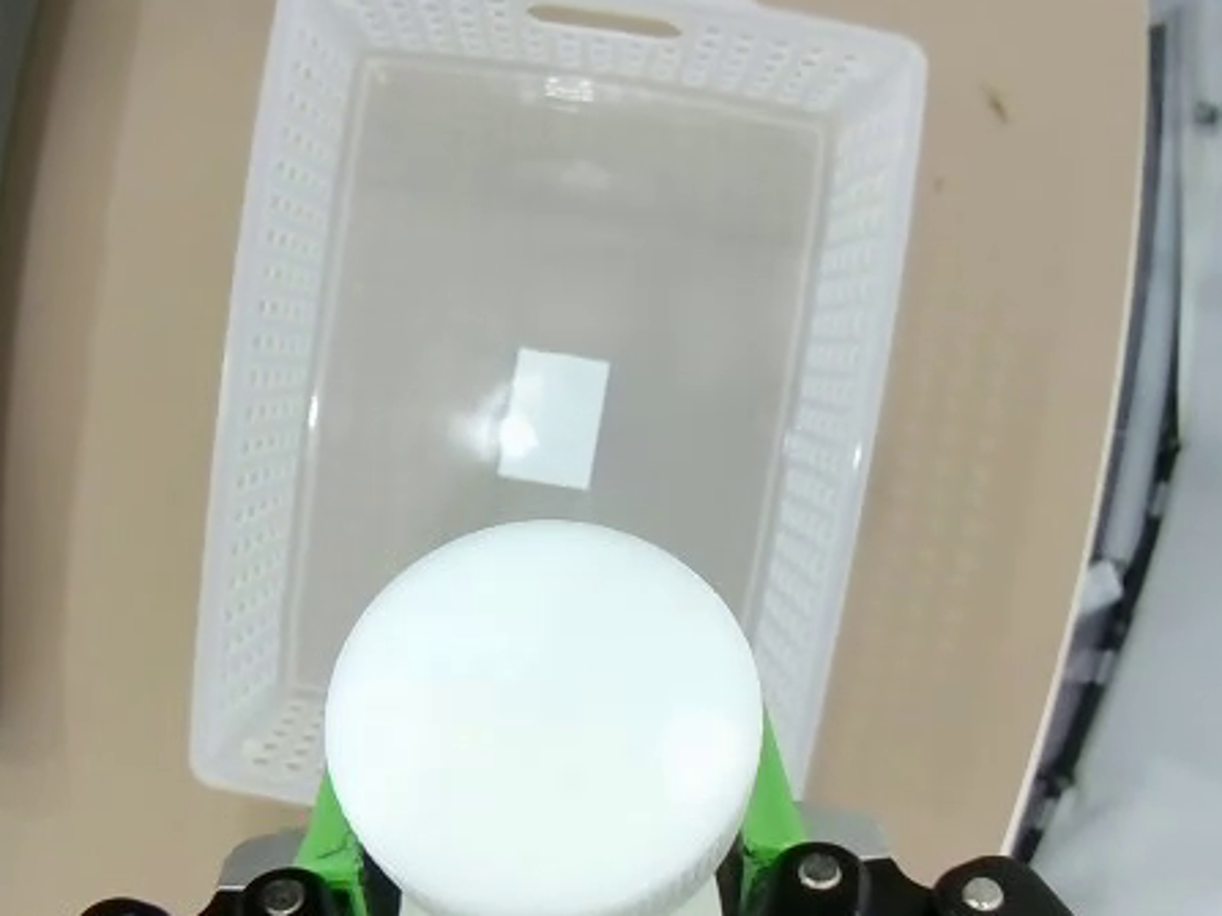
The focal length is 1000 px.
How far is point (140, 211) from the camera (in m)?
0.373
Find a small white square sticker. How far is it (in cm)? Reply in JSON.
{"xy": [556, 411], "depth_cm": 38.2}
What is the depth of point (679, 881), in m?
0.102
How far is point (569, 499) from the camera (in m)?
0.387
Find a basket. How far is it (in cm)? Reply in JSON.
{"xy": [291, 340], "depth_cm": 35.1}
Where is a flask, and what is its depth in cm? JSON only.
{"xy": [545, 720], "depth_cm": 11.1}
